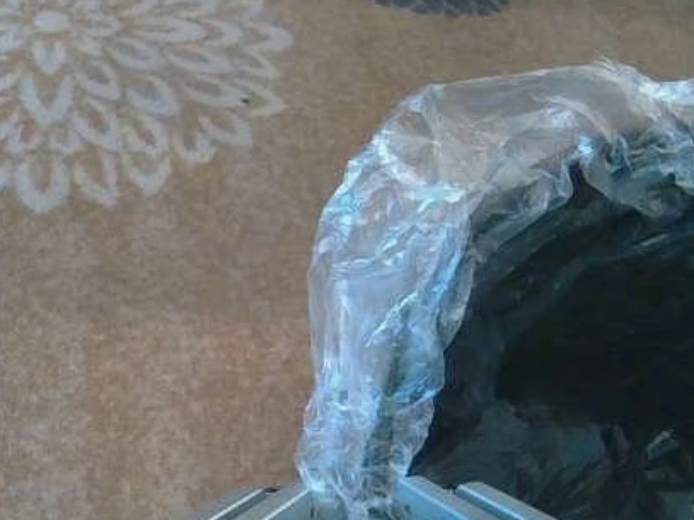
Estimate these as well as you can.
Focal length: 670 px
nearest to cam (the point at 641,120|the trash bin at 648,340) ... The point at 641,120.
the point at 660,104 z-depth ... 18.4 centimetres.
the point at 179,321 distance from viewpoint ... 49.2 centimetres.
